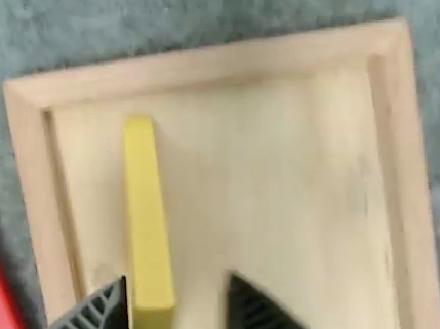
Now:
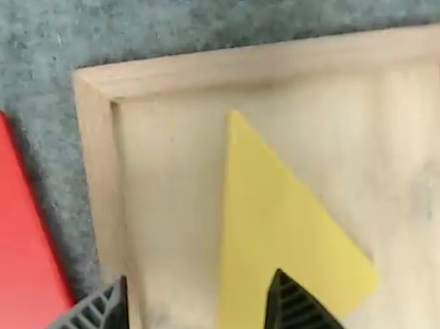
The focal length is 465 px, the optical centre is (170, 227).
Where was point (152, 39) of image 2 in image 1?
[84, 48]
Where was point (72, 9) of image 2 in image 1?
[4, 21]
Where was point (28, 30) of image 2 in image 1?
out of view
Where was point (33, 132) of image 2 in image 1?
out of view
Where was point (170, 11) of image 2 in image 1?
[104, 17]
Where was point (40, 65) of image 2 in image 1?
out of view
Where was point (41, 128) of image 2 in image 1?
out of view
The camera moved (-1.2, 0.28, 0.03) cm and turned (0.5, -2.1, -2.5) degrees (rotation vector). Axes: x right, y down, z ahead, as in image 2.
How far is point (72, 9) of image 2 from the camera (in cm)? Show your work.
Match in image 1: (4, 21)
Lens distortion: small
Corrected for the turn = (4, 21) rotated by (-0.5, 2.1, 2.5) degrees = (32, 22)
Shift in x = 32 - 72 = -40 px
Pixels from centre = 32 - 170 = -138 px
Depth = (focal length × move right - pixels from centre × move ahead) / shift = (465 × (-1.2) - (-138) × 0.03) / (-40) = (-558 - (-4.14)) / (-40) = -553.86 / (-40) = 13.8 cm
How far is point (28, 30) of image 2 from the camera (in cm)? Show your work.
Match in image 1: out of view, so can't triangulate
Estimated depth ≈ 14.8 cm
